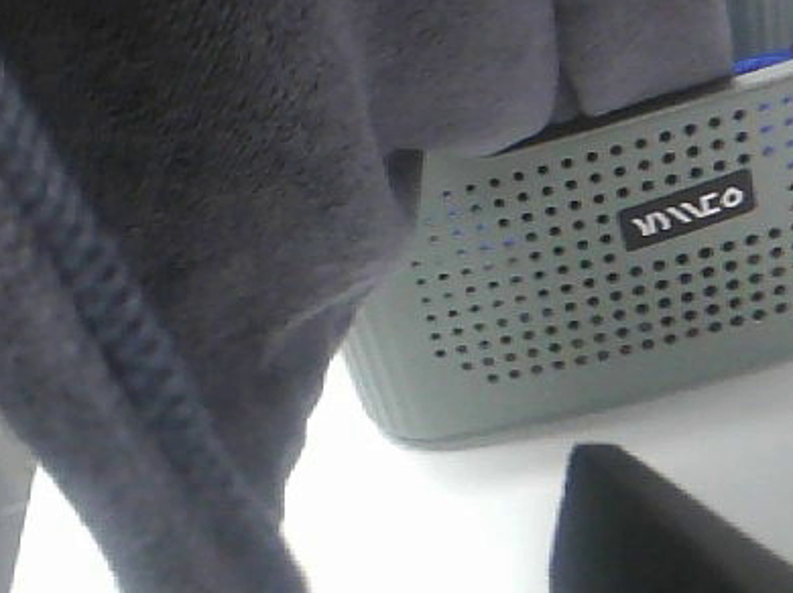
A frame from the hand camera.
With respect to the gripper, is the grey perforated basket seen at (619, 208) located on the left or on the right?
Relative to the end effector, the grey perforated basket seen at (619, 208) falls on the right.
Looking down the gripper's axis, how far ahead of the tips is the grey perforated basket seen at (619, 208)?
For the fingertips to be even with the grey perforated basket seen at (619, 208), the arm must advance 25.1 centimeters.
